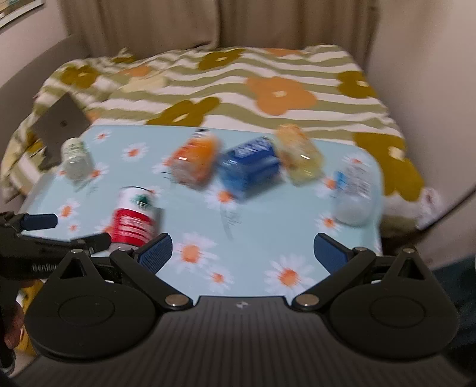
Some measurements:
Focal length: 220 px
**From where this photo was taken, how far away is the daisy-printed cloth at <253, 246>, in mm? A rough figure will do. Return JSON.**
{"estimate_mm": 290}

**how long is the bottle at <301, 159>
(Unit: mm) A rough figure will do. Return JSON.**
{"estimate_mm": 99}

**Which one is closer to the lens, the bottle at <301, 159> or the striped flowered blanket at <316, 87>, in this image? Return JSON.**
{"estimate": "bottle"}

